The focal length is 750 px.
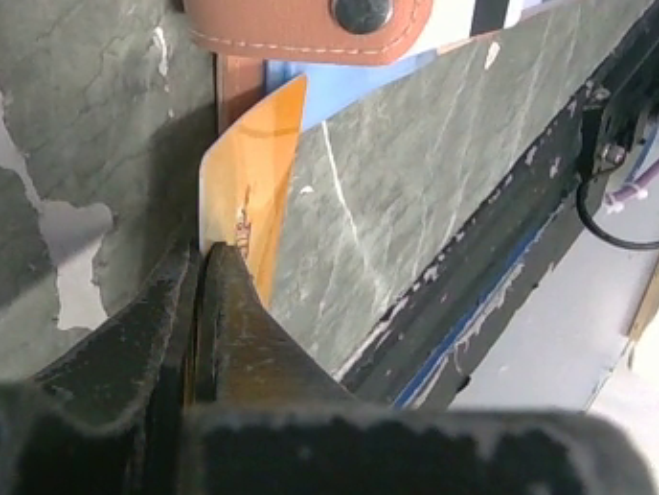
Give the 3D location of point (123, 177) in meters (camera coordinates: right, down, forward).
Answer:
(-0.041, -0.014, 0.147)

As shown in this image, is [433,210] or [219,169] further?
[433,210]

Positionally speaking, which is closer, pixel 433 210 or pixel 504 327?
pixel 433 210

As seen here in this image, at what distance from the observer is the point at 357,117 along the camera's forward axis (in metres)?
0.211

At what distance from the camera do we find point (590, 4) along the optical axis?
13.05 inches

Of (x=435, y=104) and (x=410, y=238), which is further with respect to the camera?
(x=410, y=238)

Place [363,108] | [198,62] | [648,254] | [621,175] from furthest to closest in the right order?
[648,254]
[621,175]
[363,108]
[198,62]

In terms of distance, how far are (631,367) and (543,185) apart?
26.26 inches

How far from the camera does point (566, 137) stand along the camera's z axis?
377 mm

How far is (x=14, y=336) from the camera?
142 mm

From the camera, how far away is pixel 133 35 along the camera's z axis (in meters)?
0.133

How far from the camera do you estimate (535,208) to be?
1.245ft

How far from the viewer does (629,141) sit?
443 millimetres

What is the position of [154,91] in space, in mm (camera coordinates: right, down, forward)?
(-35, -31, 144)

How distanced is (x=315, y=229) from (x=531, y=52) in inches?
5.29

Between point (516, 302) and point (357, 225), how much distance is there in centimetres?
19.5

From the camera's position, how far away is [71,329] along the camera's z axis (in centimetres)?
15.5

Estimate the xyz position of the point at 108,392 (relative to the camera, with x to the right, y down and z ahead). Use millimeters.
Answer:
(-23, 15, 77)

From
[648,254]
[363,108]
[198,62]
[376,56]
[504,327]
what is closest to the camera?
[376,56]

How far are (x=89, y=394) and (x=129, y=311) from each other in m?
0.028

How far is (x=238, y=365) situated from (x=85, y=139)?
2.66 inches

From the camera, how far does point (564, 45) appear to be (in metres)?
0.323

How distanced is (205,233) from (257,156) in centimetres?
2.8
